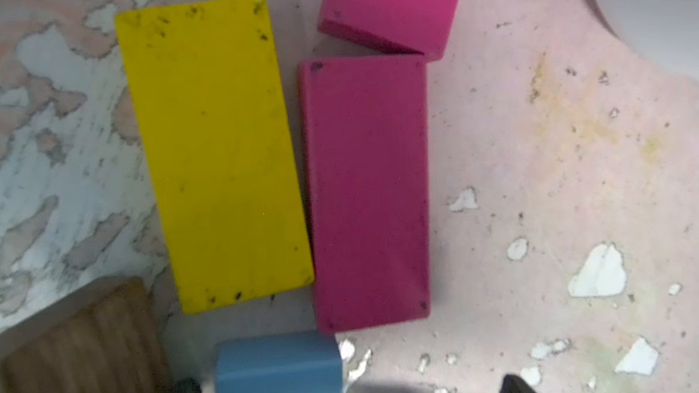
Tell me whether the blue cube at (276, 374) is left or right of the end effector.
left
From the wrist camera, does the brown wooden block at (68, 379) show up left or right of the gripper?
left
